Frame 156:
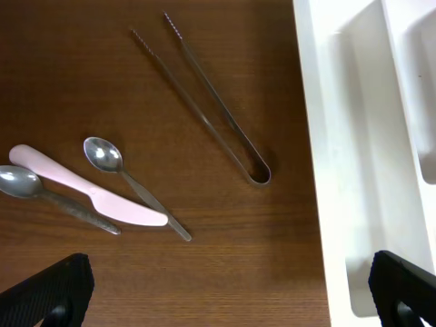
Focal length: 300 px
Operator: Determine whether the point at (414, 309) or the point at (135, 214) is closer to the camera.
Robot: The point at (414, 309)
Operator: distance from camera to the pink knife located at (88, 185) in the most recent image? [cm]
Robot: 29.7 centimeters
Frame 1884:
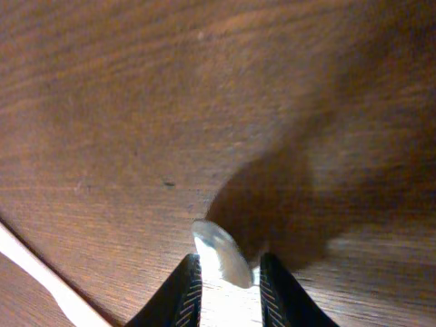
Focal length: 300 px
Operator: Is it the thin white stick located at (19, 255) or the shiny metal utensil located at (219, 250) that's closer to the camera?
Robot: The shiny metal utensil
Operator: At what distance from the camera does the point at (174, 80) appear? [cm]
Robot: 9.9 centimeters
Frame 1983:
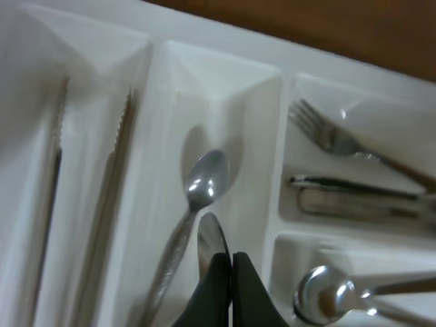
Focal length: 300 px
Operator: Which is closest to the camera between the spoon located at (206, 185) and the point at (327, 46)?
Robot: The spoon located at (206, 185)
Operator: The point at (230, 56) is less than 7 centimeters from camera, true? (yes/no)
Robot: No
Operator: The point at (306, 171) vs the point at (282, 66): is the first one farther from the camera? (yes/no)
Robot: Yes
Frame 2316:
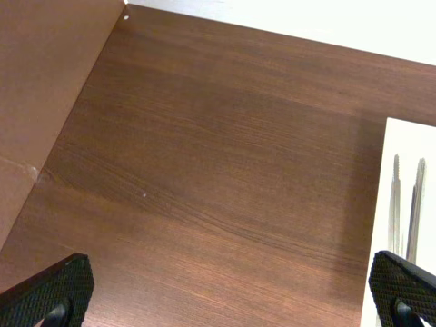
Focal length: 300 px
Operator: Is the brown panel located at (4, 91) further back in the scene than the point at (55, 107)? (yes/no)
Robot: No
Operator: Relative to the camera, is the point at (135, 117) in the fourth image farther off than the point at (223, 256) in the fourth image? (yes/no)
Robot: Yes
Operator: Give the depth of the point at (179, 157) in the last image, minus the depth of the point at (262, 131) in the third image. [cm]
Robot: 35.0 centimeters
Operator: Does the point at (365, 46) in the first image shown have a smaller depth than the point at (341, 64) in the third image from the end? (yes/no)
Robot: No
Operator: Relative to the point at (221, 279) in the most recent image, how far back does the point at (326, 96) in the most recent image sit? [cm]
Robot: 7.7 centimeters
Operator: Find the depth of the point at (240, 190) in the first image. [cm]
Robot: 29.6 centimeters
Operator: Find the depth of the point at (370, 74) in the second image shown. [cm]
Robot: 6.7 centimeters
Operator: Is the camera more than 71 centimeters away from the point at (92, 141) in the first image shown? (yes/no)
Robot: No
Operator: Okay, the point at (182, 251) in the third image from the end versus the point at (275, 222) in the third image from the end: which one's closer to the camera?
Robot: The point at (275, 222) in the third image from the end
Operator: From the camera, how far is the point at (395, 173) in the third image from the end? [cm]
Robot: 7.0 centimeters
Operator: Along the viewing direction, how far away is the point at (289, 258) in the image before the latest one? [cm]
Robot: 21.1 centimeters
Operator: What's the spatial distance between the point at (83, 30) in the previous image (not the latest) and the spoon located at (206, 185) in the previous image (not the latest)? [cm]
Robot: 12.3 centimeters
